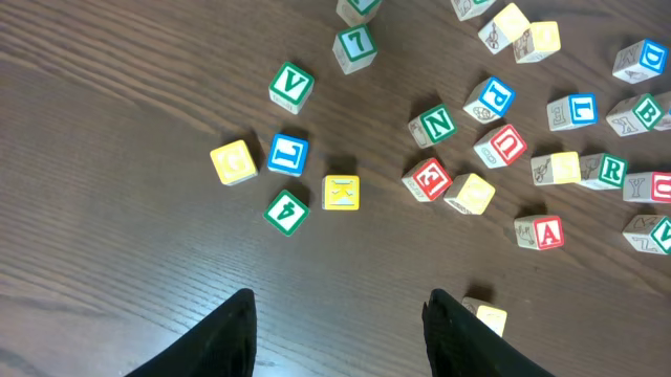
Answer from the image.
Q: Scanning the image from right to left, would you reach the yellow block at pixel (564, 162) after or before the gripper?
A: before
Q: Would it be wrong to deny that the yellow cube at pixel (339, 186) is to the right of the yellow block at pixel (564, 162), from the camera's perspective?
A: no
